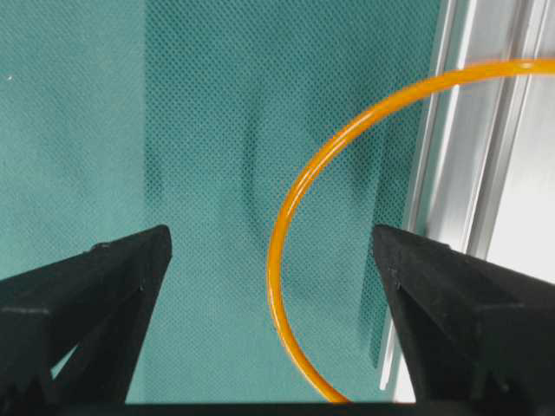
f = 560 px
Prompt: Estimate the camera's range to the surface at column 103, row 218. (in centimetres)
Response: 20 cm

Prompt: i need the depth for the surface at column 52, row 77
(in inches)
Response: 7 in

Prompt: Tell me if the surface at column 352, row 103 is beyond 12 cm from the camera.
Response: yes

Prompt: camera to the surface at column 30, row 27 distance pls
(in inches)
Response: 7 in

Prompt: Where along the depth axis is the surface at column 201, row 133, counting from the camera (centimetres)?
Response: 19 cm

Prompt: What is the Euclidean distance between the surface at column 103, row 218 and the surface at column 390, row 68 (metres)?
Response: 0.11 m

